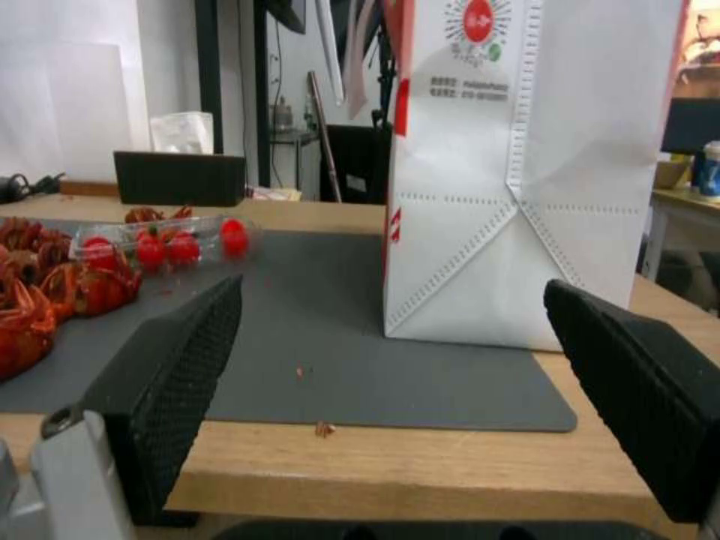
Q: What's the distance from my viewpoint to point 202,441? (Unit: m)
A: Its depth is about 0.206m.
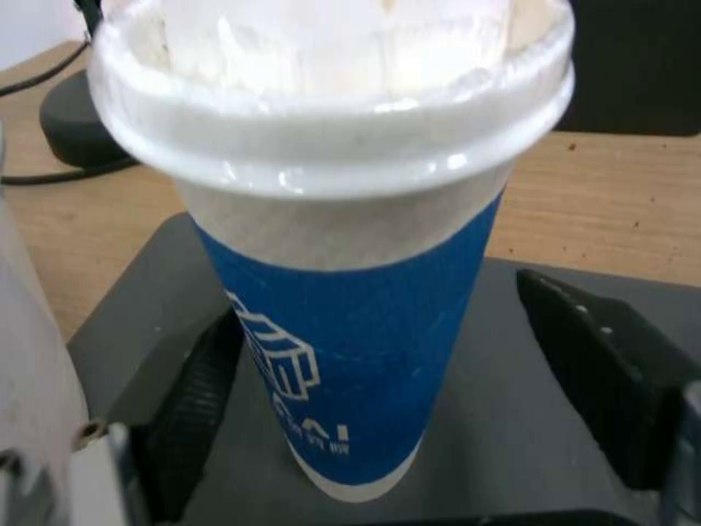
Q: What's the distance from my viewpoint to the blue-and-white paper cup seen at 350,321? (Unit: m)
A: Its depth is about 0.074m.
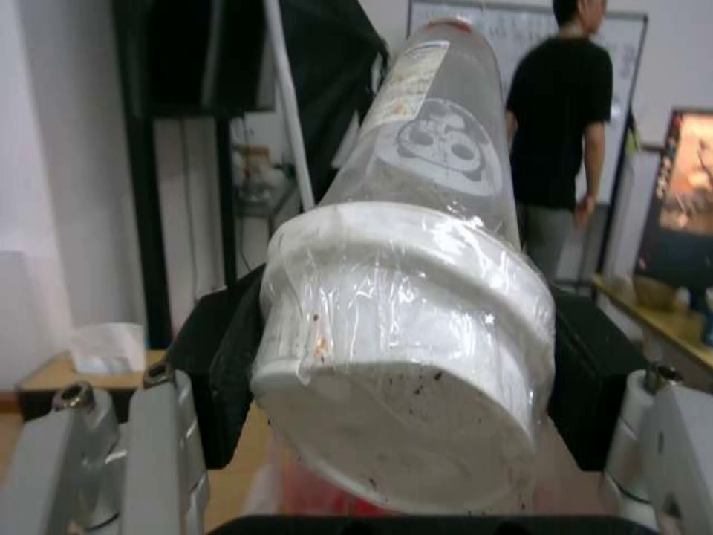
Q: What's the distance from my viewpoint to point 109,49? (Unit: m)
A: Its depth is about 0.724m.
